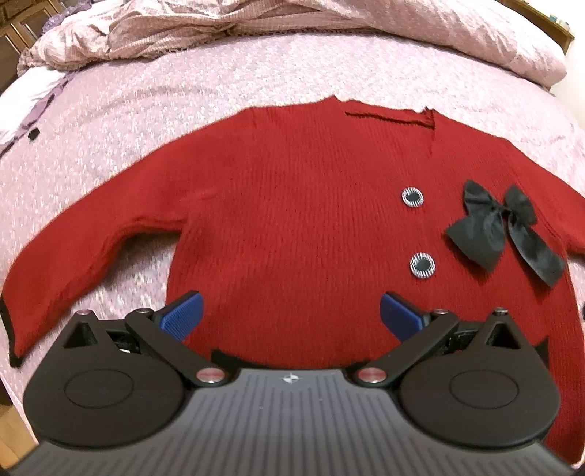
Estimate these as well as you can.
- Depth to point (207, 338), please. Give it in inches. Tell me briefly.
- Looking through the camera, point (207, 338) is about 7.2 inches away.
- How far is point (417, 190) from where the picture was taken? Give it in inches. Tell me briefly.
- The z-distance from the camera to point (417, 190) is 9.7 inches.
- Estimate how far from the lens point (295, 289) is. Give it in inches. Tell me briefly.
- Point (295, 289) has a depth from the camera of 8.0 inches.
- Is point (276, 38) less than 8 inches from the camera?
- No
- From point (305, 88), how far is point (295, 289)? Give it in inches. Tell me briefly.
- From point (305, 88) to point (295, 289) it is 12.2 inches.
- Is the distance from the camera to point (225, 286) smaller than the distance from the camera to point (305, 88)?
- Yes
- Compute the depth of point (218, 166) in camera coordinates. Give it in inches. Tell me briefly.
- The camera is separated from point (218, 166) by 10.5 inches.
